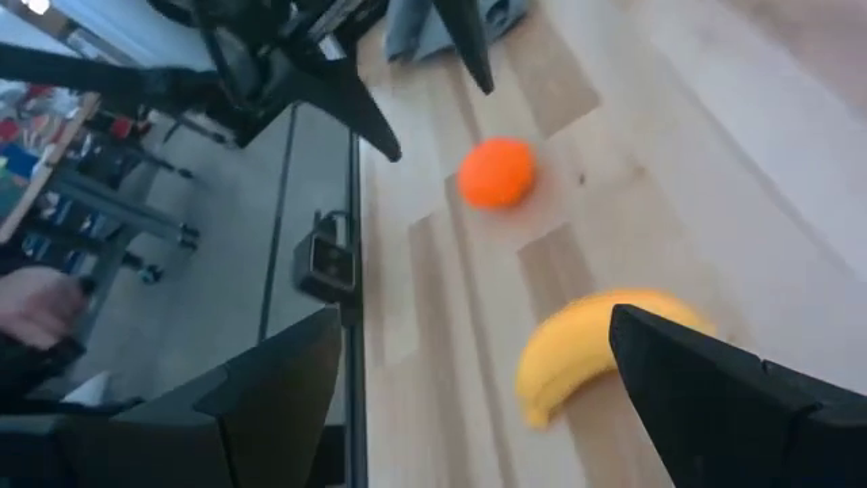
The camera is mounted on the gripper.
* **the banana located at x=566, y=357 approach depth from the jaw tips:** 79 mm
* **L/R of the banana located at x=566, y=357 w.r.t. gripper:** Right
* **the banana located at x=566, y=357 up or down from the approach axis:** Down
